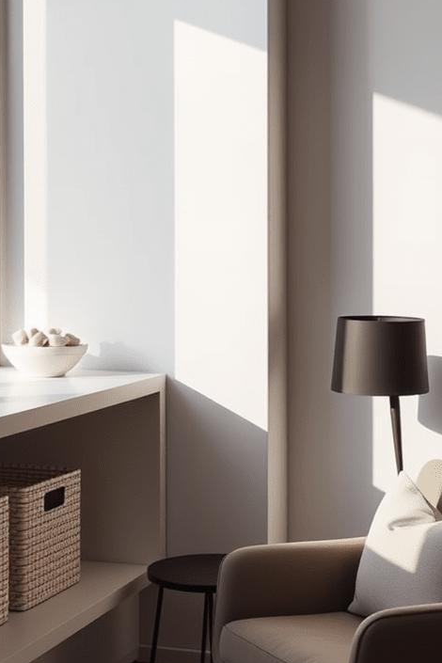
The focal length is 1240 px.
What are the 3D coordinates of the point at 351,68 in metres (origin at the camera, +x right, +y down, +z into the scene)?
(0.40, -0.81, 3.83)

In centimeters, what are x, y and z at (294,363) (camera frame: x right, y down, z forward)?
(23, 10, 393)

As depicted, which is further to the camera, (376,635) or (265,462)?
(265,462)

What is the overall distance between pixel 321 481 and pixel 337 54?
4.39 ft

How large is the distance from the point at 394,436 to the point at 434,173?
0.81 m

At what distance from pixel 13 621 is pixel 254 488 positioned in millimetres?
916

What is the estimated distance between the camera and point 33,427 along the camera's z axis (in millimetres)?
2960

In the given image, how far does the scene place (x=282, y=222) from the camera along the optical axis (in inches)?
152

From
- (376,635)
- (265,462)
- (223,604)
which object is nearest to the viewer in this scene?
(376,635)

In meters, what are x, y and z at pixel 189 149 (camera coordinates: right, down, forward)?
(-0.09, -0.55, 3.72)

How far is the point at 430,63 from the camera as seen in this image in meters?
3.74

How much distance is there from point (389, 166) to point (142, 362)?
3.17 ft

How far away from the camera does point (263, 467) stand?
368 cm

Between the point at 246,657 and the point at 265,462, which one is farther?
the point at 265,462

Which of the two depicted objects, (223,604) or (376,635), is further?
(223,604)

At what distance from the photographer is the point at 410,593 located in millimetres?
2846

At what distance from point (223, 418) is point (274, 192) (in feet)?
2.30

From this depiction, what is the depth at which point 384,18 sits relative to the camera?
12.4ft

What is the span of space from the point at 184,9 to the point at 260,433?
1.29 m

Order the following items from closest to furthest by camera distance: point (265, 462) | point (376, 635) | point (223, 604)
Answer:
point (376, 635)
point (223, 604)
point (265, 462)

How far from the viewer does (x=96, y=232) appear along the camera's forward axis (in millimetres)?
3829

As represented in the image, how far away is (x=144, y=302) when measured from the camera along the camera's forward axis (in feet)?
12.4

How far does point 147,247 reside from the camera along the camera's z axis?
3775mm
